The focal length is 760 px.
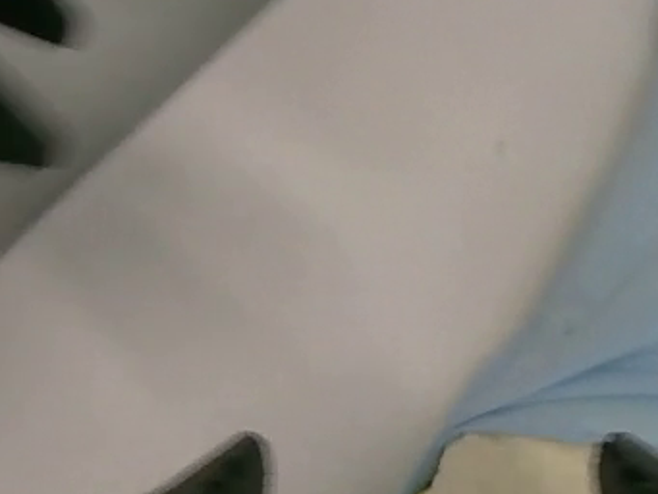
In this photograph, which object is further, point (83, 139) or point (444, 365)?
point (83, 139)

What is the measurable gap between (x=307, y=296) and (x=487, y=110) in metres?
0.163

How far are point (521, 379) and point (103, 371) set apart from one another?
25.9cm

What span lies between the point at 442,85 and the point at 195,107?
7.11 inches

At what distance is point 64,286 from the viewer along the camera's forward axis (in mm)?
529

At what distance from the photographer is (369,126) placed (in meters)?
0.509

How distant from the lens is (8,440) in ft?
1.585

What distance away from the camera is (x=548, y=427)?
0.359 metres

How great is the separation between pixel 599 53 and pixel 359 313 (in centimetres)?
22.6

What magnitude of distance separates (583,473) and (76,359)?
320 mm

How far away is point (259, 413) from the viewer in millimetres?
432

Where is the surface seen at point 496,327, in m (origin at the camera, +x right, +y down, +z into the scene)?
(0.092, 0.044, 0.408)

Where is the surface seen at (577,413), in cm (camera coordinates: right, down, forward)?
(12.3, 8.2, 35.9)

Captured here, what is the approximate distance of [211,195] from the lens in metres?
0.525

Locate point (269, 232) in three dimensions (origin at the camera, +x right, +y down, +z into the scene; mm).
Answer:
(-36, -8, 494)

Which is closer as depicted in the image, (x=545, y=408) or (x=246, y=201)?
(x=545, y=408)

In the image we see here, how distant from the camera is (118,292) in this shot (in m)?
0.511

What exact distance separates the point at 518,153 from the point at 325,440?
0.678 feet

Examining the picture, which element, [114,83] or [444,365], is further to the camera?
[114,83]

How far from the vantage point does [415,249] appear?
450mm

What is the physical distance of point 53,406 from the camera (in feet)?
1.588
